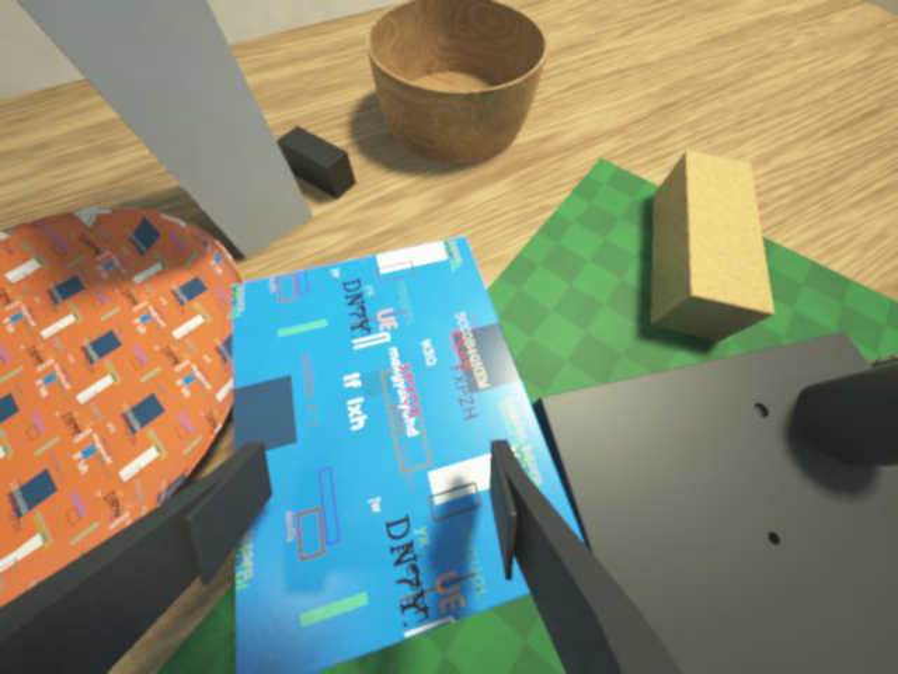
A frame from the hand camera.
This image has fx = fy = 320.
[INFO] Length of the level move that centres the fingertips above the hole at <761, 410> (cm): 22
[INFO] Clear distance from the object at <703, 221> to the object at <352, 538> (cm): 14
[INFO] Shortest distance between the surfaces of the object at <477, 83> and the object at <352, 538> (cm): 14
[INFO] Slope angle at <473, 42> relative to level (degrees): 83
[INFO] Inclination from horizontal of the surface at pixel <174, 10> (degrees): 90
